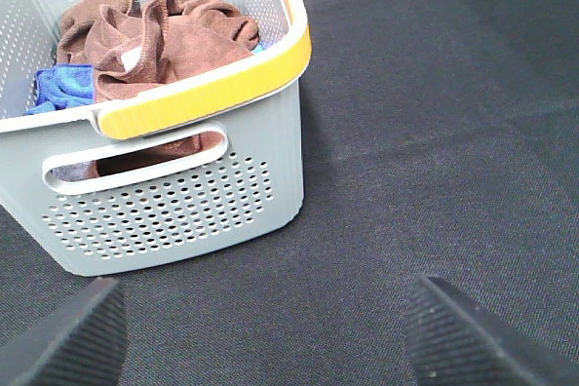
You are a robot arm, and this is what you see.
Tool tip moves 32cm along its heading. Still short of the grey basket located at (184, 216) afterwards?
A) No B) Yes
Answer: A)
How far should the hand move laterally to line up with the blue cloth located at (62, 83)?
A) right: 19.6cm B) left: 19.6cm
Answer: B)
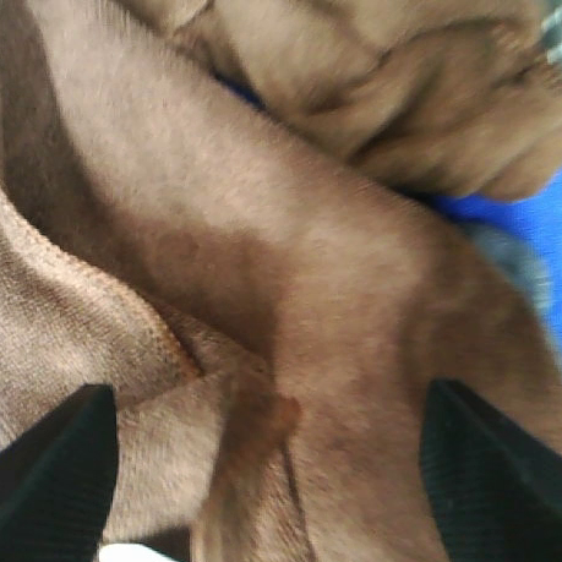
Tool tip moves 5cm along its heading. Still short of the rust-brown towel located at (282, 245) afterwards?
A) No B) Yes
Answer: B)
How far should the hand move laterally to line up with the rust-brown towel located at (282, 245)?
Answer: right: 0.5cm
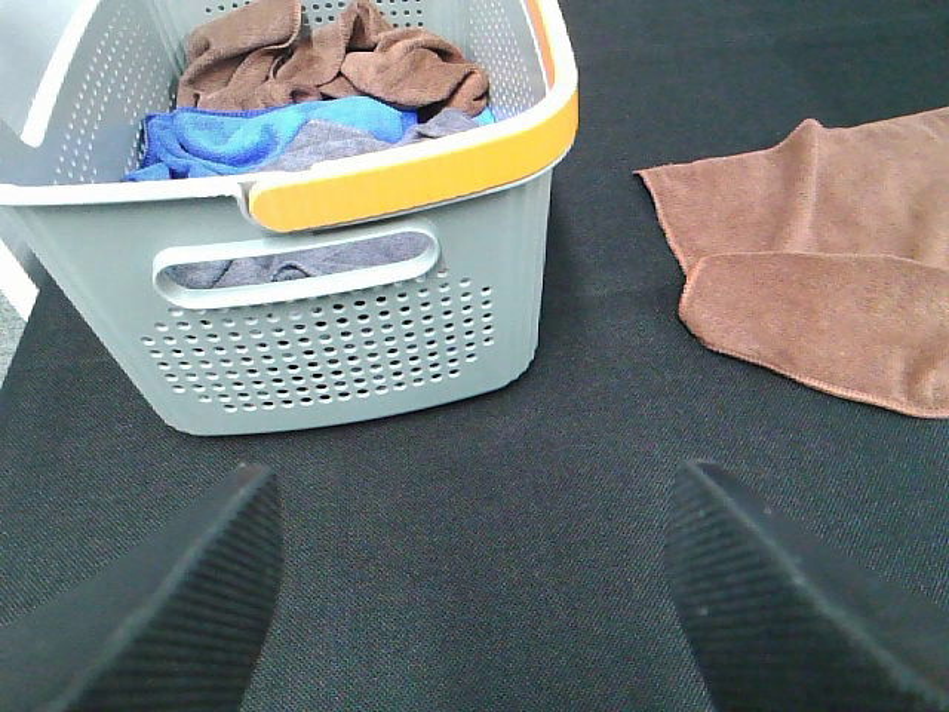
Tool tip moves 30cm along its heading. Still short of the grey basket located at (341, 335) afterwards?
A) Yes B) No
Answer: B)
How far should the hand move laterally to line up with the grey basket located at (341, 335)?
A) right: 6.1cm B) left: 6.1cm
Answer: B)
